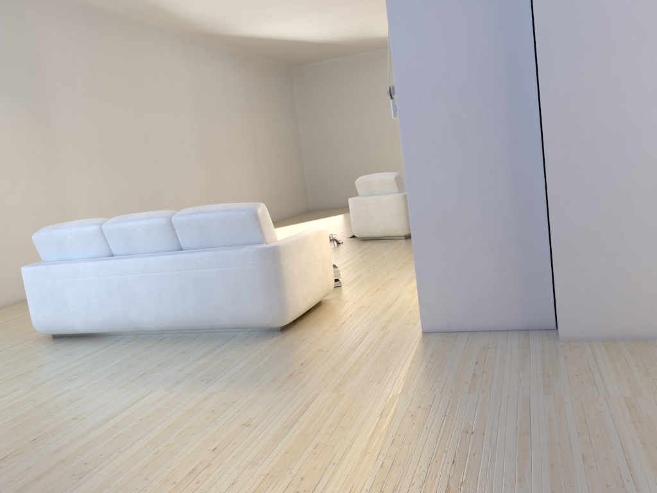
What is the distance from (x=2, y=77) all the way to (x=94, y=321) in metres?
3.73

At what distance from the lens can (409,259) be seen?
5719 mm

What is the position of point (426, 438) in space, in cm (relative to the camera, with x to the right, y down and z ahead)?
(35, 68, 203)

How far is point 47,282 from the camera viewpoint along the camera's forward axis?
4.10 meters

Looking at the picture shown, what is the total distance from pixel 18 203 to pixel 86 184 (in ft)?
3.55

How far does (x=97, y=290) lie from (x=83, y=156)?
389 centimetres

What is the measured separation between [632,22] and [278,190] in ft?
34.6

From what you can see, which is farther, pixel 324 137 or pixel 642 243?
pixel 324 137

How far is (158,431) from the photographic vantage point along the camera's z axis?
7.81 feet

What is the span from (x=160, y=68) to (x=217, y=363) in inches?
275

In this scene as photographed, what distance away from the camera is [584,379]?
7.72 feet

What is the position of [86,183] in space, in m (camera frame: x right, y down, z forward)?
(-3.08, -0.81, 7.26)

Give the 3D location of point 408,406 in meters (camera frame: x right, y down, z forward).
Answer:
(0.32, 0.65, 2.31)

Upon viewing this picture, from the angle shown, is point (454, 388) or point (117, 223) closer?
point (454, 388)

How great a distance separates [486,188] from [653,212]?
2.56ft

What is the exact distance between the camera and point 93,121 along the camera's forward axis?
7461 mm

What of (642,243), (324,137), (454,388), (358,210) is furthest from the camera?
(324,137)

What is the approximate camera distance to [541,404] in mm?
2174

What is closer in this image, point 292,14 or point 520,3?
point 520,3

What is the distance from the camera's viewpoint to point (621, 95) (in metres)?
2.57

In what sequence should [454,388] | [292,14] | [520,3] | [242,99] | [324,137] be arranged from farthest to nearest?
[324,137], [242,99], [292,14], [520,3], [454,388]

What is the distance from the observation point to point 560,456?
1805 mm

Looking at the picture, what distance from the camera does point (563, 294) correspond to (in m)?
2.79
